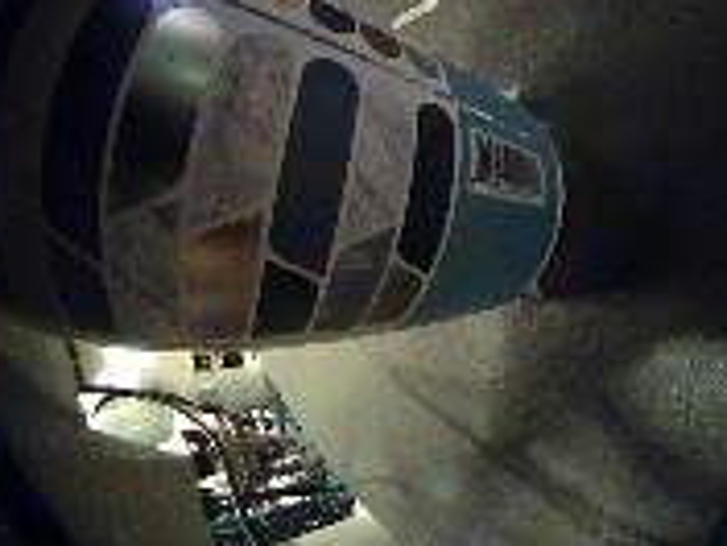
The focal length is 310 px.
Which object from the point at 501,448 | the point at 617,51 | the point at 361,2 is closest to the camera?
the point at 617,51

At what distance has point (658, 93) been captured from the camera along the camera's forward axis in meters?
0.048

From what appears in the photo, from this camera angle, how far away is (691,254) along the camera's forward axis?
0.159 ft

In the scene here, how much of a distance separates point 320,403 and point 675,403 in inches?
9.96

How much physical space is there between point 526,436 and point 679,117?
11.8 centimetres

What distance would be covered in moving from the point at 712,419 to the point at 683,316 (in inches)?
1.27

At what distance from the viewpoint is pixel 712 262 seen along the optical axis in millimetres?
44

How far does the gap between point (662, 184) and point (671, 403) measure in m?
0.063

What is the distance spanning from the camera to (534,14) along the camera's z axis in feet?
0.265

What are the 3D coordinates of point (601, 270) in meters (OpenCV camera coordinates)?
(0.065, 0.003, 0.072)

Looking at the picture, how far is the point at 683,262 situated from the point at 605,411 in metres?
0.052

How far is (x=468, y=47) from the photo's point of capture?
0.113 m

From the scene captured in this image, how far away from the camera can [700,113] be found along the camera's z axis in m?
0.039

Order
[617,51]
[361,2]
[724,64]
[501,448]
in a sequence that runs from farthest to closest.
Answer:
[361,2], [501,448], [617,51], [724,64]

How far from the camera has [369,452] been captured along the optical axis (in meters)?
0.207

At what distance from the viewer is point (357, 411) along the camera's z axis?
213 millimetres

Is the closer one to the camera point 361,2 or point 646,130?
point 646,130

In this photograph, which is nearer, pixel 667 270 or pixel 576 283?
pixel 667 270

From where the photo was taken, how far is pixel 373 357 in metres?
0.186

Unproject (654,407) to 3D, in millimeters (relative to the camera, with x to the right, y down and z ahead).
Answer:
(73, 45, 61)

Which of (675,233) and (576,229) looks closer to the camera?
(675,233)

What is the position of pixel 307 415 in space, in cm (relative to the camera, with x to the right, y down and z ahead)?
(-5.9, 13.1, 30.4)
